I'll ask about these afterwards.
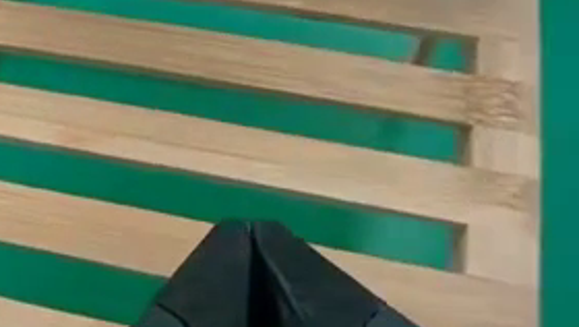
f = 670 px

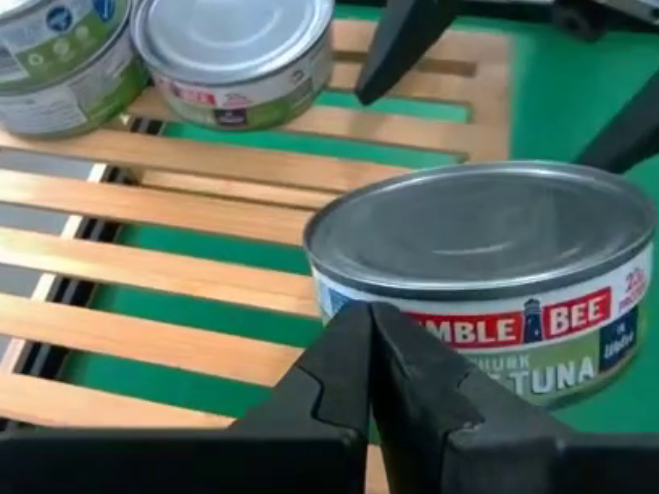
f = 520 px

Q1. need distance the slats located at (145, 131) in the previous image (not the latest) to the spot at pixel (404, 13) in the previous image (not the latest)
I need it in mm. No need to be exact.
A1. 76

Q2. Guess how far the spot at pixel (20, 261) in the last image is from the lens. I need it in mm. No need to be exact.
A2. 200

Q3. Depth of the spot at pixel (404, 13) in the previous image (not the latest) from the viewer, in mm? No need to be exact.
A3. 183

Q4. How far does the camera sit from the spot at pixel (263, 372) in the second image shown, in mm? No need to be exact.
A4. 179

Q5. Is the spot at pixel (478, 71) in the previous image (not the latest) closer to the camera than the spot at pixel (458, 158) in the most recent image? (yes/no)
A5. yes

